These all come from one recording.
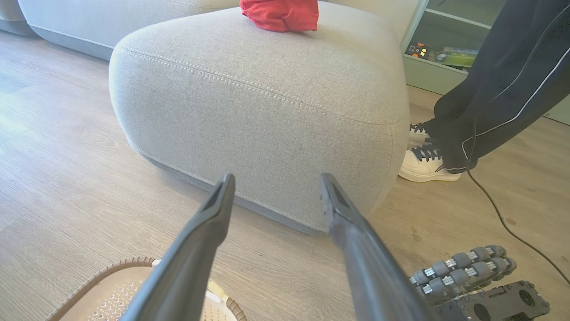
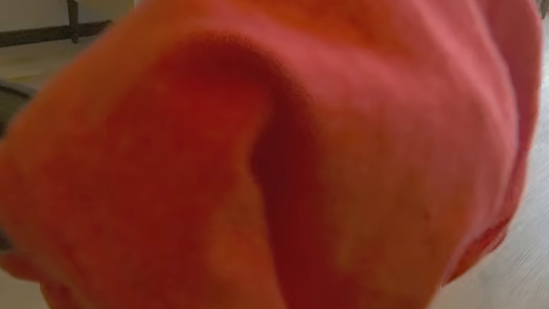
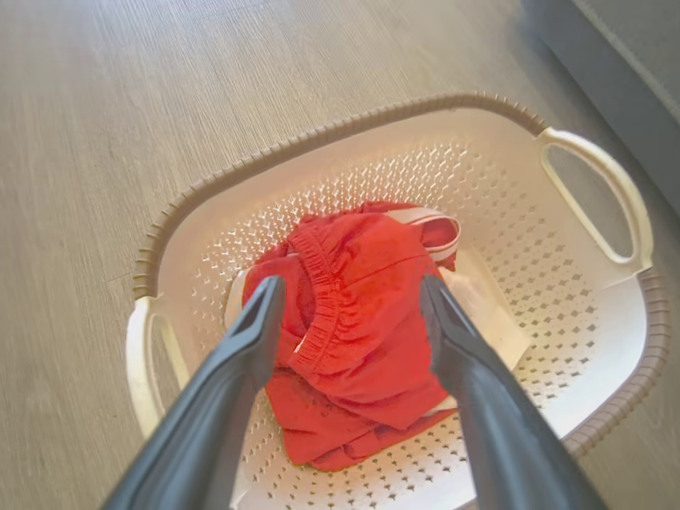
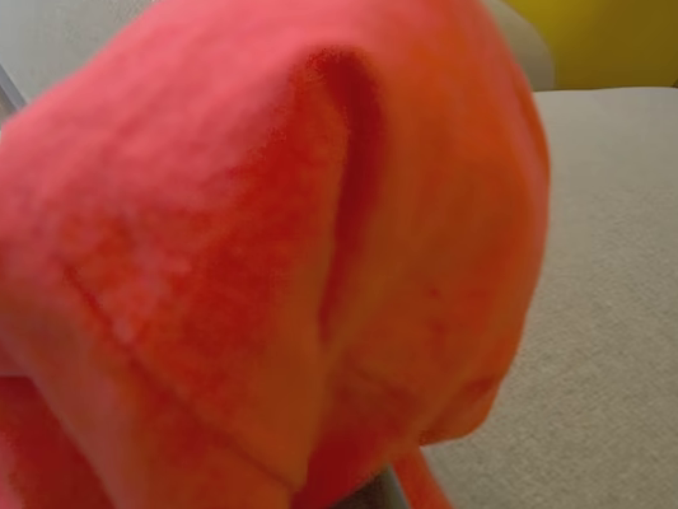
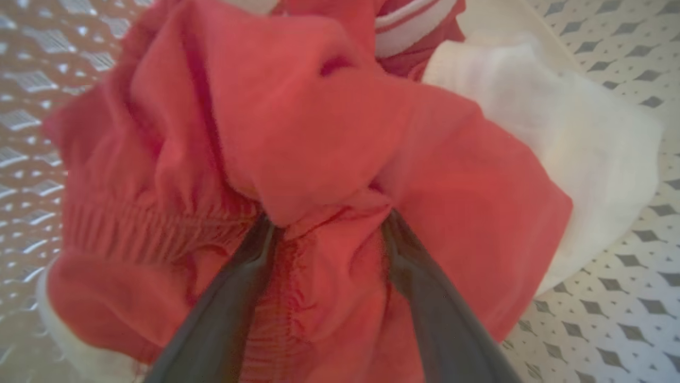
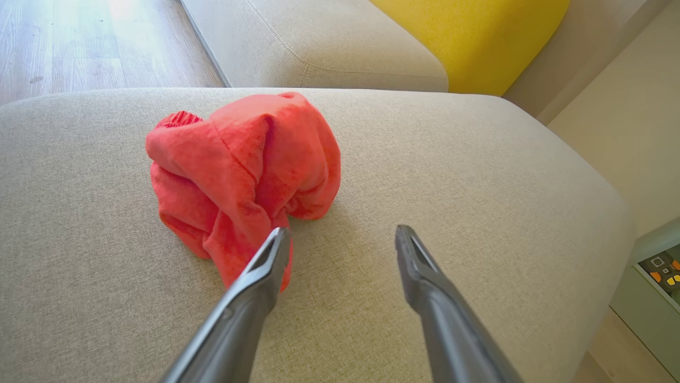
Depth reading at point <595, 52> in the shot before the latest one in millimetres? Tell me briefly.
Depth: 159 mm.
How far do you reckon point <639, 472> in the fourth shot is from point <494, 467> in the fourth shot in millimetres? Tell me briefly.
Just about 57 mm.
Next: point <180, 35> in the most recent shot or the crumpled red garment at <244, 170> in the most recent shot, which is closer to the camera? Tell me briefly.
The crumpled red garment at <244, 170> in the most recent shot is nearer.
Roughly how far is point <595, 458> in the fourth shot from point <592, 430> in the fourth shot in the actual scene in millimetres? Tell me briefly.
Close to 12 mm.
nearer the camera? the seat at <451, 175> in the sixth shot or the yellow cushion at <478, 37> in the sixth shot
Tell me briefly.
The seat sits closer.
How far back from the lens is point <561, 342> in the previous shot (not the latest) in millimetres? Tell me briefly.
Around 109 mm.
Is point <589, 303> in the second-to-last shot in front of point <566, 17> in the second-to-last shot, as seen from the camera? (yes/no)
Yes.
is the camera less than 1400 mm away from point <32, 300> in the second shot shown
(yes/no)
Yes.
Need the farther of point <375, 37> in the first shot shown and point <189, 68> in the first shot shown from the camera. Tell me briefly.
Point <375, 37> in the first shot shown lies farther out.
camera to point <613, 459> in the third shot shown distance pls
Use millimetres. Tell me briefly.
316 mm, roughly.
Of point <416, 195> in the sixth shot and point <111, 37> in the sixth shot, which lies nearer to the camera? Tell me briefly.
It's point <416, 195> in the sixth shot.
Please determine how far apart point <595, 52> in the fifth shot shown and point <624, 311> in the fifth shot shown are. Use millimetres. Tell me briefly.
It comes to 159 mm.
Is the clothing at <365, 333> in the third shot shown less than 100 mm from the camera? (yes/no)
No.
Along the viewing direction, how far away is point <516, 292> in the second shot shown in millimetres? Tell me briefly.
About 872 mm from the camera.
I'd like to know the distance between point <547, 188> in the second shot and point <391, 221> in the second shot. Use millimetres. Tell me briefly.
Around 1312 mm, point to point.
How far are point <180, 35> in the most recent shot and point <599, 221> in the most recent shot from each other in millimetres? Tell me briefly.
I'd say 1430 mm.
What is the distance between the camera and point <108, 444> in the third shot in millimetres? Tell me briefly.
Close to 323 mm.
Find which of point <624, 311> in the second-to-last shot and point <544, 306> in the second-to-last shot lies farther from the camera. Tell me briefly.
Point <544, 306> in the second-to-last shot is more distant.
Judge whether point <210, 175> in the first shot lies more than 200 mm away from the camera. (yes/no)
Yes.
